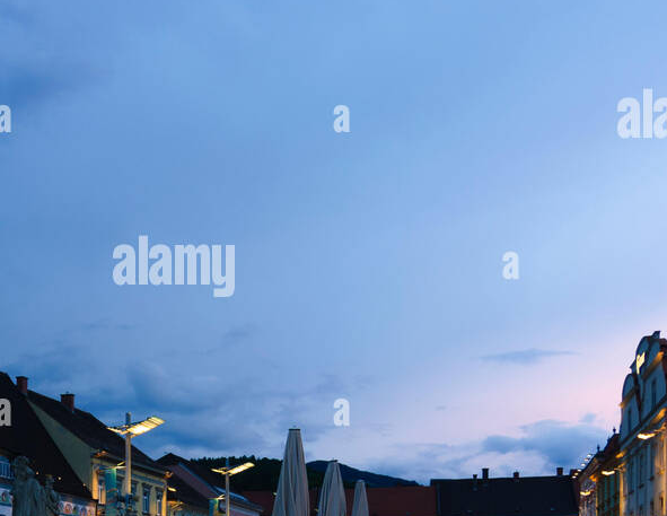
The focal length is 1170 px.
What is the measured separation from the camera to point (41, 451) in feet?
228

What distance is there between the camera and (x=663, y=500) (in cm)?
5826

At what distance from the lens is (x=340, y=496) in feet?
82.6

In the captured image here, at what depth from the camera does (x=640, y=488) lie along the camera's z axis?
6630 centimetres

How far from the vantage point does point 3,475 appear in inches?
2497

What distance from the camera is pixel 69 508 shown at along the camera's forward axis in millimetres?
68241

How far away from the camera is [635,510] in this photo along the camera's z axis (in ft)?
221
